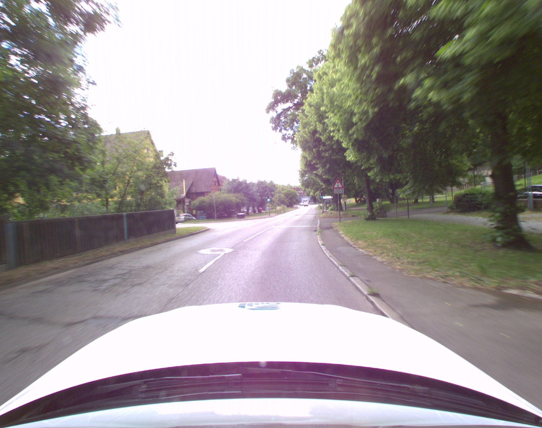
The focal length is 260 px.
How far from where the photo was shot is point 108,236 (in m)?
8.23

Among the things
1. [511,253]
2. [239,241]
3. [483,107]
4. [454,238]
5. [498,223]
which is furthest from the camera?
[239,241]

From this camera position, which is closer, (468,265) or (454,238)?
(468,265)

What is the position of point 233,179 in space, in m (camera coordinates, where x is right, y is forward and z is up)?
(-6.70, 44.60, 5.98)

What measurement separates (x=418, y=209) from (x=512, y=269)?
23.1 meters

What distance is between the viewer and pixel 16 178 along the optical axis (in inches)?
318

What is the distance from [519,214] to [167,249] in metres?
18.1

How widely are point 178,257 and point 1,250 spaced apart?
12.6 feet

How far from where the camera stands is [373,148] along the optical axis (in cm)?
783

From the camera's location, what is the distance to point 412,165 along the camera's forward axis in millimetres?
9574

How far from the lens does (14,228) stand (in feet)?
17.3

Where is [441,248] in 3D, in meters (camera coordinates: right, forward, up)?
(4.37, 7.05, -0.87)

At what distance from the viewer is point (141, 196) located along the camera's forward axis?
1587 centimetres

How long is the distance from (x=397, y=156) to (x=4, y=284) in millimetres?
11683

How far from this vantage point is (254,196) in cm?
4447

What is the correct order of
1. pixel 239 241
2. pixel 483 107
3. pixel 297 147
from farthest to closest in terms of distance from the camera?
pixel 297 147 > pixel 239 241 > pixel 483 107

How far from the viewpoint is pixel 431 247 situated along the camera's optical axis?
738 centimetres

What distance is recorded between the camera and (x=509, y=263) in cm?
496

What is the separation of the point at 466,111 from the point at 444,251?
3.55 metres

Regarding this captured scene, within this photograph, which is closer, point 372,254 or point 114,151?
point 372,254

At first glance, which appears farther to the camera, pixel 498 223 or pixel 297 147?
pixel 297 147

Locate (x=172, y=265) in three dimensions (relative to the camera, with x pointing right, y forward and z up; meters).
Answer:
(-2.57, 6.58, -1.31)

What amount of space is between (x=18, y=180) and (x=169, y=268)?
6.49 m
